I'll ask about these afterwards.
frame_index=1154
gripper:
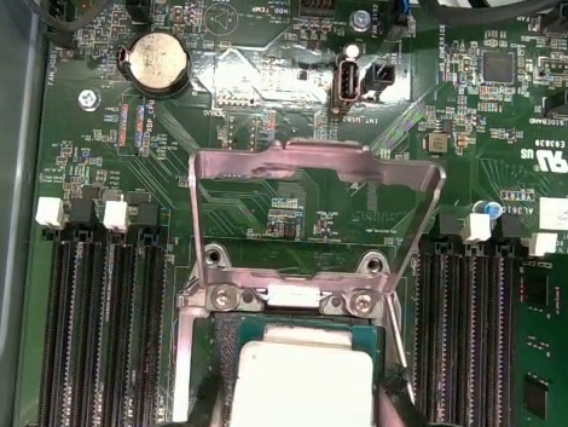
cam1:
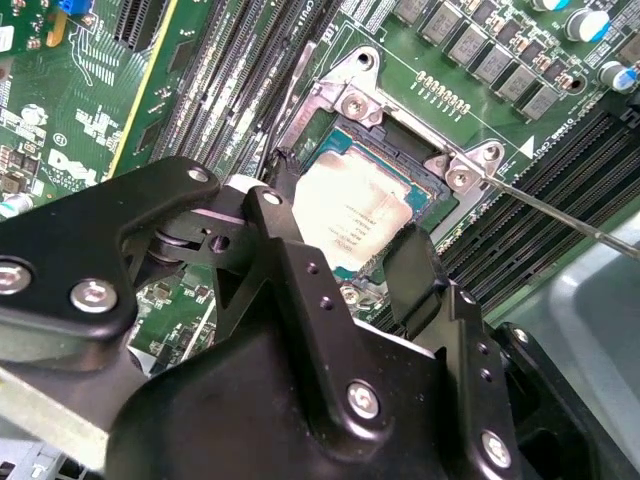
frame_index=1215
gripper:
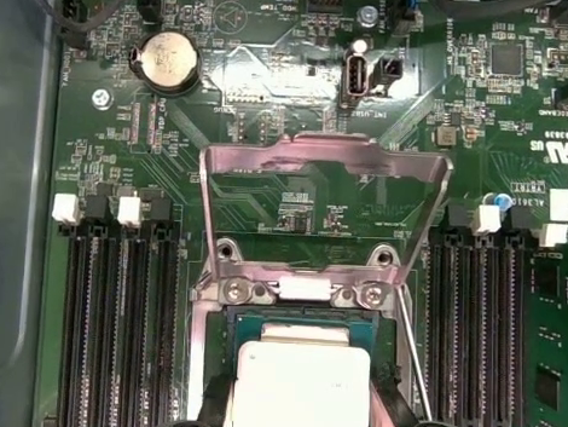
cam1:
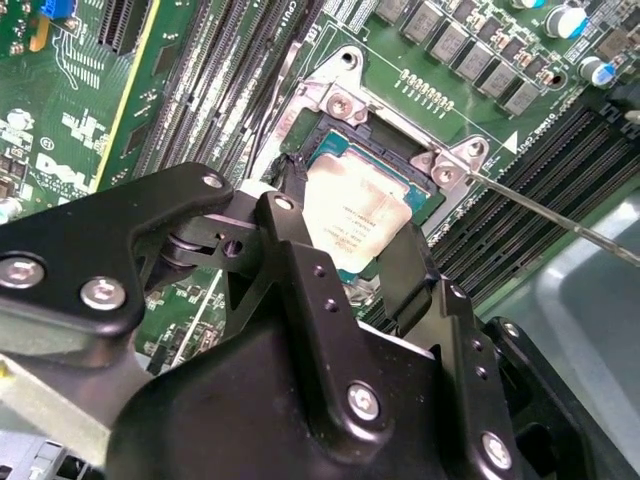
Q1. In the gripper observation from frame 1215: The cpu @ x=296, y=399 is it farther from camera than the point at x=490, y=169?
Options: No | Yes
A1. No

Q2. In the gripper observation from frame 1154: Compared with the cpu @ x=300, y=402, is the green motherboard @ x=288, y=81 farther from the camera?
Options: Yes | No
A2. Yes

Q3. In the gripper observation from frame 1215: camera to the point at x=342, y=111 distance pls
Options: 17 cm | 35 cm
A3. 17 cm

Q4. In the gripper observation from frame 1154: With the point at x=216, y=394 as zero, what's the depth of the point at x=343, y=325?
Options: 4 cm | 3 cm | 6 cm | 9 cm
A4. 3 cm

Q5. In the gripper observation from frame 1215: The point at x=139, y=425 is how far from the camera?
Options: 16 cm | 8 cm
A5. 16 cm

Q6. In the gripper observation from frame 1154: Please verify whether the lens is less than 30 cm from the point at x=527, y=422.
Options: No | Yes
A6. Yes

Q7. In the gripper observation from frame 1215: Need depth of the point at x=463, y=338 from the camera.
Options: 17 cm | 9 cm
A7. 17 cm

